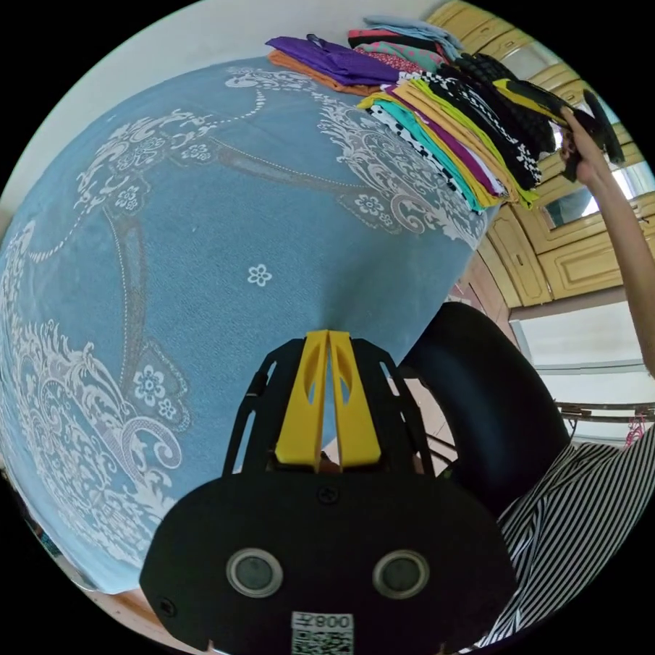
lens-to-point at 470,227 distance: 393mm
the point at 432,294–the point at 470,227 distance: 264mm
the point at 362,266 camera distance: 291mm
